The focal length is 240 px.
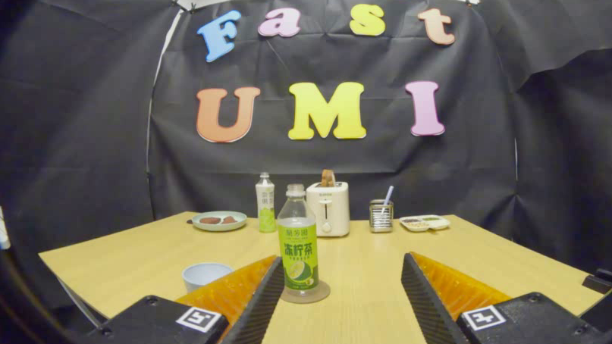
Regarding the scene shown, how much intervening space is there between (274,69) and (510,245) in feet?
3.90

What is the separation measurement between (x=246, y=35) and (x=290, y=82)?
17.07 inches

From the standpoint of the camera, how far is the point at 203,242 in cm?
63.4

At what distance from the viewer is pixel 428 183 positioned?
93.8 cm

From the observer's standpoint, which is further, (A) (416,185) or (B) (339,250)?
(A) (416,185)

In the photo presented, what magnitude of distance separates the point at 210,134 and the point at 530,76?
1442 mm

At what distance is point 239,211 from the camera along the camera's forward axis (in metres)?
1.04

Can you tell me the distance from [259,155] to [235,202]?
0.26 m

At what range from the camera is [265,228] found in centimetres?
76.0

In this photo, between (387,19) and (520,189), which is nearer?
(520,189)

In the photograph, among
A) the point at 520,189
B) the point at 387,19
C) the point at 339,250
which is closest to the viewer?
the point at 339,250

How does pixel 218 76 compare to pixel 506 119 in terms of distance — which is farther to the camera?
pixel 218 76

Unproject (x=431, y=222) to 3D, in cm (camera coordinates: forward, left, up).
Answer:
(70.8, -40.4, -19.7)

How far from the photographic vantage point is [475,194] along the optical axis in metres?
0.86

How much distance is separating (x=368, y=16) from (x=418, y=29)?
0.861ft

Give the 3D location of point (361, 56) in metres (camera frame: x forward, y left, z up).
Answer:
(0.975, -0.235, 0.605)

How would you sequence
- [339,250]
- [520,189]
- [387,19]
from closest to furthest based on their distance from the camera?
[339,250], [520,189], [387,19]

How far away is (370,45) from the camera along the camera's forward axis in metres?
0.96

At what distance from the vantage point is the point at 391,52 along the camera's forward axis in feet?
3.12

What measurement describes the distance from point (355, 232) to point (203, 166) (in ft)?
2.46

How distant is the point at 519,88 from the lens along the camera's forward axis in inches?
26.97

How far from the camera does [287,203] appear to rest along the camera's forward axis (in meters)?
0.39

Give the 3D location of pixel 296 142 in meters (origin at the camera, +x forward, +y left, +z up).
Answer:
(1.018, 0.043, 0.139)
